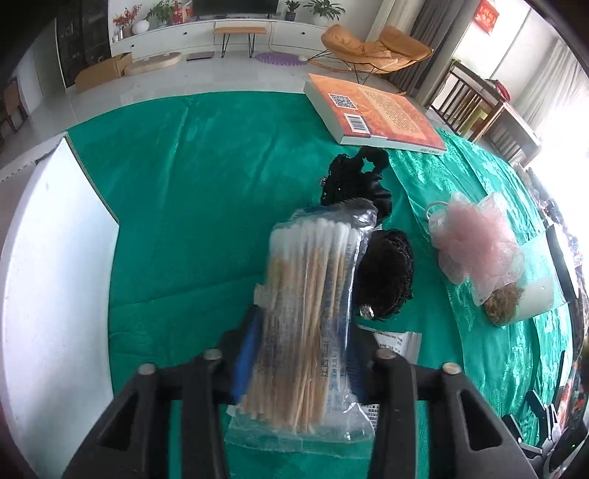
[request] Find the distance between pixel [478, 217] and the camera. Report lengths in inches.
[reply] 5.7 in
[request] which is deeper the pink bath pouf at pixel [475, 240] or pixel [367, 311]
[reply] The pink bath pouf at pixel [475, 240]
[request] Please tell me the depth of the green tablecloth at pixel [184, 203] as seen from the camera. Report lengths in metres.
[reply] 0.172 m
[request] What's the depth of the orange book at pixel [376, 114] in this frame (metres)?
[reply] 0.259 m
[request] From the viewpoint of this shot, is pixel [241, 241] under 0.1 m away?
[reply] No
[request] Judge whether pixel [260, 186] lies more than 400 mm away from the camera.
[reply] No
